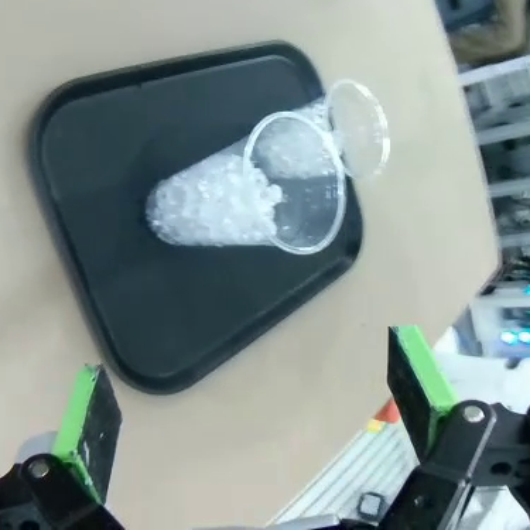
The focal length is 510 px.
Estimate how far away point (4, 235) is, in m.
0.350
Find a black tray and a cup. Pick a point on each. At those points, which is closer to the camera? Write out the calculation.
Black tray: pixel (170, 310), depth ≈ 43.5 cm
Cup: pixel (229, 198), depth ≈ 32.9 cm
Compare the depths: 32.9 < 43.5
Closer: cup
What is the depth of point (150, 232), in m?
0.427
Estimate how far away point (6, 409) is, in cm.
33.8
